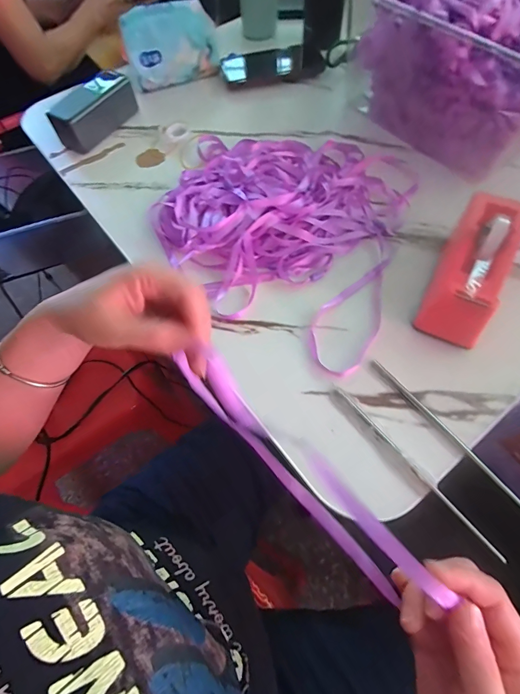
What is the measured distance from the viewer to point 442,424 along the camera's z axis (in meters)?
0.33

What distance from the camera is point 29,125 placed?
1.809 feet

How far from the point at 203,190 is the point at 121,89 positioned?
0.24 meters

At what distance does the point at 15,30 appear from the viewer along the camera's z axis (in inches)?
32.89

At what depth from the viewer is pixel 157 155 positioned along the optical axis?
1.718 feet

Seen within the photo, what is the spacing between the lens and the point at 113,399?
61.9cm

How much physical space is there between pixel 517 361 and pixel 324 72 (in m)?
0.55

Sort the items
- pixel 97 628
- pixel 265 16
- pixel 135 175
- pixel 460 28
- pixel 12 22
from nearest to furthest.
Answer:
pixel 97 628
pixel 460 28
pixel 135 175
pixel 265 16
pixel 12 22

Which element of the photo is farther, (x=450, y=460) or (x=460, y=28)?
(x=460, y=28)

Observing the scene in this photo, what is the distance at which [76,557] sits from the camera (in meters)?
0.19

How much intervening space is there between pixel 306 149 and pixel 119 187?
26.7 cm

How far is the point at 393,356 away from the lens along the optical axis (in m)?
0.36

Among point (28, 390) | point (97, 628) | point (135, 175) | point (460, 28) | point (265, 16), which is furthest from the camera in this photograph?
point (265, 16)

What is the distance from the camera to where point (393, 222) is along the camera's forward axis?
1.445 ft

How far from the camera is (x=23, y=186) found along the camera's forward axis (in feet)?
2.88

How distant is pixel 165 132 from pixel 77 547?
1.836 feet

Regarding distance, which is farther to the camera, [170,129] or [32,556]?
[170,129]

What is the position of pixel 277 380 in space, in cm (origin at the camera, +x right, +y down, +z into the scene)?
(1.8, 3.4, 35.8)

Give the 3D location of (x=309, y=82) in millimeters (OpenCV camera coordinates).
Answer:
(82, -437, 584)

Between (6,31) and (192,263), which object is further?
(6,31)

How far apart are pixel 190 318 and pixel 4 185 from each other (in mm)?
925

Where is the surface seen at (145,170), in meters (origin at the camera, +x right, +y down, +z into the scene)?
(-0.166, -0.255, 0.512)

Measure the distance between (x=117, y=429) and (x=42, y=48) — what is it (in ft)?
3.20
